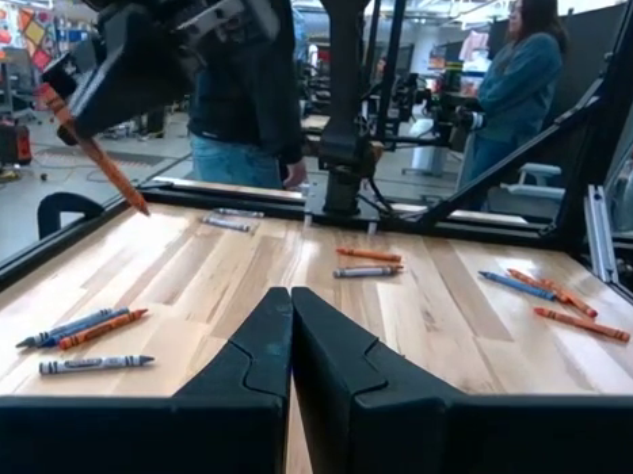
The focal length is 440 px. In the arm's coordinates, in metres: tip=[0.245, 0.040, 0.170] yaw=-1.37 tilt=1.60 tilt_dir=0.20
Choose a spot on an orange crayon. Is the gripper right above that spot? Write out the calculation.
Orange crayon: at (94, 332)
Spot straight below the gripper: below the image
Error right in the image ≈ -0.150 m
Error up in the image ≈ 0.263 m
Image right, in the arm's axes = (cos(yaw), sin(yaw)) = (cos(-1.37), sin(-1.37)) = (0.199, -0.980)
Image up, in the arm's axes = (-sin(yaw), cos(yaw)) = (0.980, 0.199)
Move = error right × image right + error up × image up = -0.150 × (0.199, -0.980) + 0.263 × (0.980, 0.199) = (0.228, 0.199) m
New position = tip + move = (0.245, 0.040) + (0.228, 0.199) = (0.473, 0.239) m
Distance to move = √(0.228² + 0.199²) = 0.303 m
Lined up (within 0.02 m)? 0.303 ≥ 0.02, so no
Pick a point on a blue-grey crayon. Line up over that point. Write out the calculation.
Blue-grey crayon: at (124, 360)
Spot straight below the gripper: below the image
Error right in the image ≈ -0.111 m
Error up in the image ≈ 0.223 m
Image right, in the arm's axes = (cos(yaw), sin(yaw)) = (cos(-1.37), sin(-1.37)) = (0.199, -0.980)
Image up, in the arm's axes = (-sin(yaw), cos(yaw)) = (0.980, 0.199)
Move = error right × image right + error up × image up = -0.111 × (0.199, -0.980) + 0.223 × (0.980, 0.199) = (0.196, 0.153) m
New position = tip + move = (0.245, 0.040) + (0.196, 0.153) = (0.441, 0.193) m
Distance to move = √(0.196² + 0.153²) = 0.249 m
Lined up before moving (within 0.02 m)? 0.249 ≥ 0.02, so no
